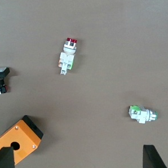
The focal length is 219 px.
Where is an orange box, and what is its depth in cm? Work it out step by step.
Pixel: (17, 140)
Edge pixels: (9, 129), (30, 154)
Apparent span = √((30 − 9)² + (154 − 129)²) = 33 px
Real span ≈ 7.4 cm
Distance from the camera = focal length × real span / apparent span = 219 × 7.4 / 33 = 49.1 cm
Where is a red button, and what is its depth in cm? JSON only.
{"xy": [68, 55], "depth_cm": 49.5}
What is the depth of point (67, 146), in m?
0.564
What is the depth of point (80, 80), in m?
0.533
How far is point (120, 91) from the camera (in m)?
0.538
